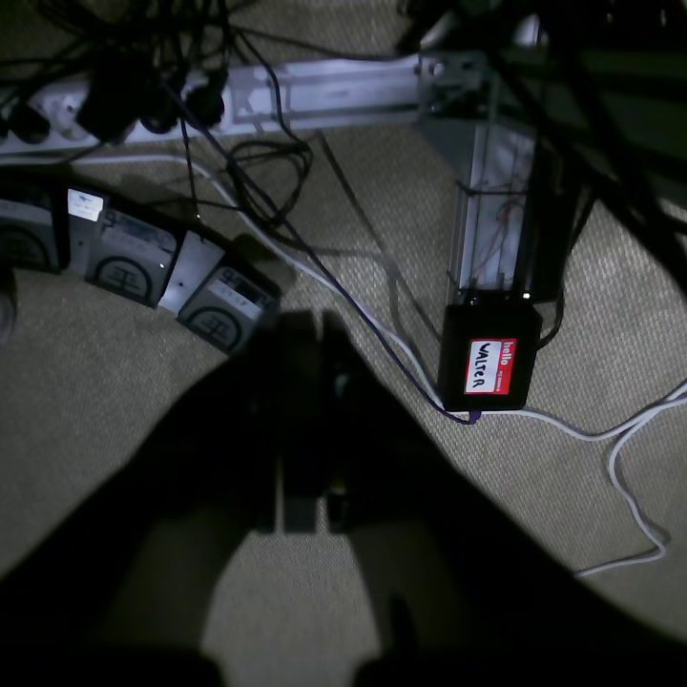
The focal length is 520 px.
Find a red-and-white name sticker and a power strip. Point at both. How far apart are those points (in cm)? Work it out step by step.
Red-and-white name sticker: pixel (490, 367), depth: about 58.5 cm
Power strip: pixel (53, 118), depth: about 49.5 cm
Offset across the image: about 51.3 cm
Depth offset = 58.5 - 49.5 = 9.0 cm
Total distance = sqrt(offset across the image^2 + depth offset^2) = sqrt(51.3^2 + 9.0^2) = 52.1 cm
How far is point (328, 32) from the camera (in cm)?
50.3
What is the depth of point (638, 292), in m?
0.655
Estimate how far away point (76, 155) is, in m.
0.566
